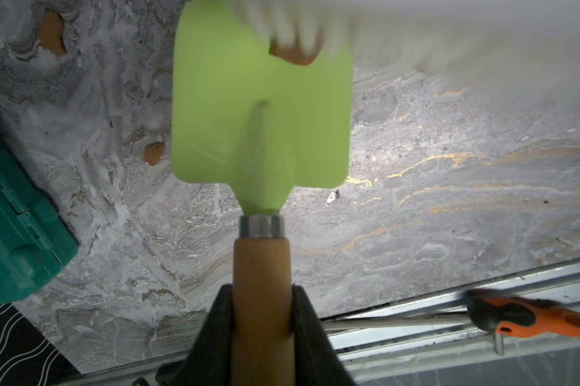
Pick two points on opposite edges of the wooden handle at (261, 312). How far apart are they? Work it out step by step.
Physical size ~ 1.9 cm
Edges: (233, 312), (290, 312)
Size in pixels = 290 - 233 = 57 px
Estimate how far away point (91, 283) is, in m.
0.27
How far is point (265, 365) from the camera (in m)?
0.06
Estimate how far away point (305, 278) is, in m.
0.22
